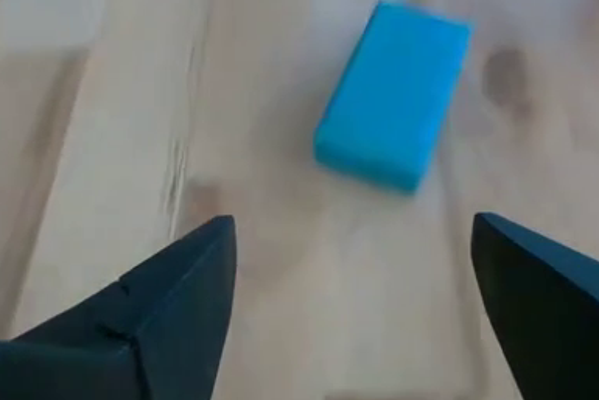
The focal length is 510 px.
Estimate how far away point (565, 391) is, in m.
0.075
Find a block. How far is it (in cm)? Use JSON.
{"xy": [395, 92], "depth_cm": 15.9}
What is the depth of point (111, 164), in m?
0.167
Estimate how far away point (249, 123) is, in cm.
17.4
